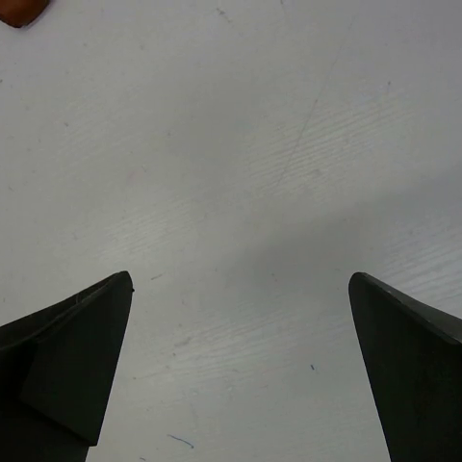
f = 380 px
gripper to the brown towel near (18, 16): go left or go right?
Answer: Should be left.
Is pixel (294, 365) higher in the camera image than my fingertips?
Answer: No.
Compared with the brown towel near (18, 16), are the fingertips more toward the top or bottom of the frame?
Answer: The fingertips are nearer the bottom of the frame than the brown towel near (18, 16).
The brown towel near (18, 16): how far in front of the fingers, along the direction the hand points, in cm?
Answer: Approximately 24.8 cm.
